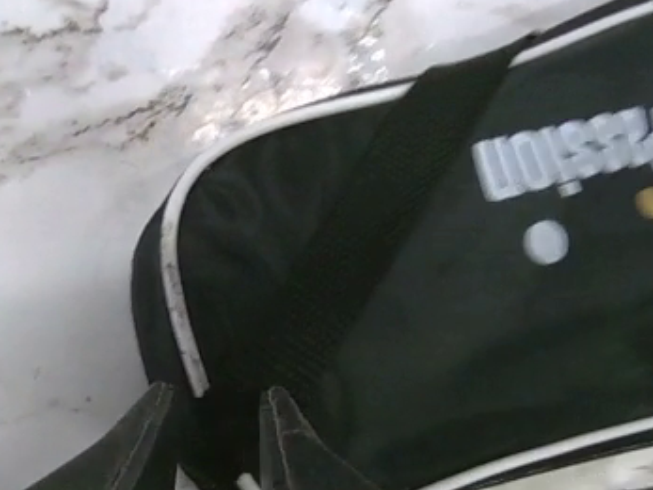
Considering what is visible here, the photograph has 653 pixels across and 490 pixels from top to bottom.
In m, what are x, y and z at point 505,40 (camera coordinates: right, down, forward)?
(0.053, -0.061, 0.235)

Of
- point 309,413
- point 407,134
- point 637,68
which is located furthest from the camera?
point 637,68

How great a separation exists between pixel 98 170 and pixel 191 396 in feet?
0.20

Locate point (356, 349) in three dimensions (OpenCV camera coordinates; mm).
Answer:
(7, 24, 168)

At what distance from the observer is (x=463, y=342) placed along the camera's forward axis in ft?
0.59

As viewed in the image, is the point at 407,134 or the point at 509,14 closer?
the point at 407,134

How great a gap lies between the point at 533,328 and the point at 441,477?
1.70 inches

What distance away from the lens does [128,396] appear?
17.6cm

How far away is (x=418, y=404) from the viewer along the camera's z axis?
0.17 metres

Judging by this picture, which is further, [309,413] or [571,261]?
[571,261]

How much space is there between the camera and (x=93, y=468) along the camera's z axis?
0.09m

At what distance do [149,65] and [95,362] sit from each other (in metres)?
0.07

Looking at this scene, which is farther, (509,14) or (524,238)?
(509,14)

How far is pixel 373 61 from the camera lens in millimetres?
213

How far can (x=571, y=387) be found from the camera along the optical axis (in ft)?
0.64

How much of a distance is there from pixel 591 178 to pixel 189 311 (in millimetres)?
112

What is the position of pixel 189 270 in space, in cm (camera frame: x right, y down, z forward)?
(-3.0, 0.6, 15.8)

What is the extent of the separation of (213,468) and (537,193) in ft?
0.34

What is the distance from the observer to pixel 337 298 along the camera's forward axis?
16.8 cm

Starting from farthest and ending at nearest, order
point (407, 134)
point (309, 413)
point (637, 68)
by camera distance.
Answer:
point (637, 68), point (407, 134), point (309, 413)

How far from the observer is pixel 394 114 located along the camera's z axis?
184mm

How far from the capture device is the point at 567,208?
19.5cm
